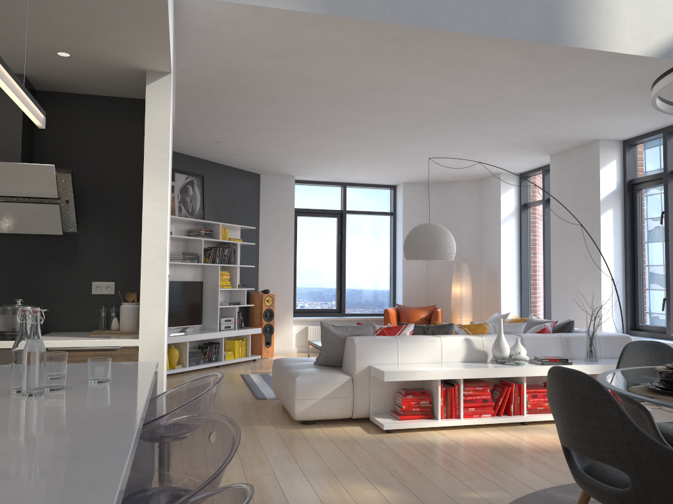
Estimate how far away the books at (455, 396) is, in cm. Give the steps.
Edge pixels: (451, 381), (457, 418)
Physical size ≈ 32.2 cm
Size in the image = √((457 - 451)² + (418 - 381)²) = 37 px
Focal length ≈ 580 px
Distance = focal length × physical size / size in the image = 580 × 32.2 / 37 = 504.8 cm
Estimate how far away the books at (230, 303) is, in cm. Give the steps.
Edge pixels: (219, 303), (240, 303)
Physical size ≈ 31.9 cm
Size in the image = 240 - 219 = 21 px
Distance = focal length × physical size / size in the image = 580 × 31.9 / 21 = 881.0 cm
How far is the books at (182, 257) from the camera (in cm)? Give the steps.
Edge pixels: (169, 257), (198, 257)
Physical size ≈ 39.7 cm
Size in the image = 198 - 169 = 29 px
Distance = focal length × physical size / size in the image = 580 × 39.7 / 29 = 794.0 cm
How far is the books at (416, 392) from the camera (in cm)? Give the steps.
Edge pixels: (400, 392), (429, 392)
Physical size ≈ 24.4 cm
Size in the image = 429 - 400 = 29 px
Distance = focal length × physical size / size in the image = 580 × 24.4 / 29 = 488.0 cm
